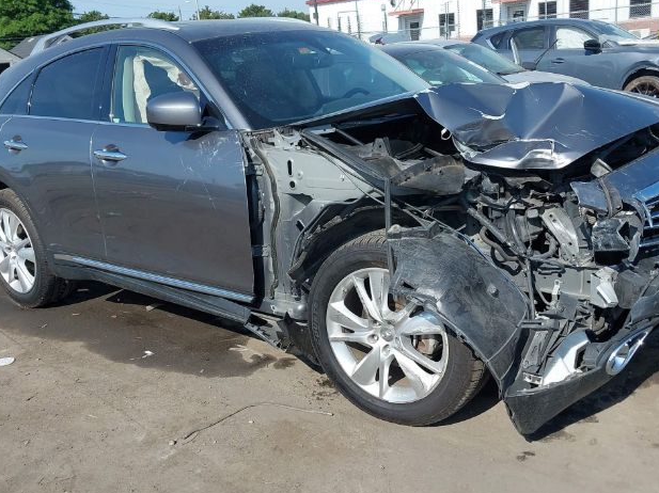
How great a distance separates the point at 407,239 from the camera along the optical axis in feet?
10.6

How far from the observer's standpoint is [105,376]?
4365 mm

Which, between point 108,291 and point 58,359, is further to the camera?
point 108,291

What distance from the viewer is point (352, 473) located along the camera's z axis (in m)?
3.16

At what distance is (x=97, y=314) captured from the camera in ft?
17.8

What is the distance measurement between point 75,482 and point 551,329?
217cm

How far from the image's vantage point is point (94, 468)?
3.38 m

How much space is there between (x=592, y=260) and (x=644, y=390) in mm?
1035

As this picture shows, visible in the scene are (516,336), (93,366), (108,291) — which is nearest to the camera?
(516,336)

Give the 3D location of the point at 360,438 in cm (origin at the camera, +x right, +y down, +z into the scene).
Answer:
(14, 89, 342)

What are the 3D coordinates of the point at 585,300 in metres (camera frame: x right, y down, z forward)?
(1.05, 0.22, 3.03)

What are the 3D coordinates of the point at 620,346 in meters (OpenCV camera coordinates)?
(1.19, 0.41, 3.01)

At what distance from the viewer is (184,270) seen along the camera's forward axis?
420cm

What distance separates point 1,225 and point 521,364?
13.5 ft

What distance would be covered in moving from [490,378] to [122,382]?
6.85 feet

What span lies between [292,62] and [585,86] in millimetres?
1667

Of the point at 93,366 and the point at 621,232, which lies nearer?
the point at 621,232

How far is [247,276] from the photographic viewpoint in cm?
388

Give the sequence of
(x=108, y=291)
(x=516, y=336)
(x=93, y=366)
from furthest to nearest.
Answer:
1. (x=108, y=291)
2. (x=93, y=366)
3. (x=516, y=336)

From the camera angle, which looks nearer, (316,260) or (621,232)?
(621,232)

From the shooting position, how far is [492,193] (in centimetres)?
328

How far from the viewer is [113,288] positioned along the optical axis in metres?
5.99

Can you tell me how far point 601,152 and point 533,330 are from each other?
91cm
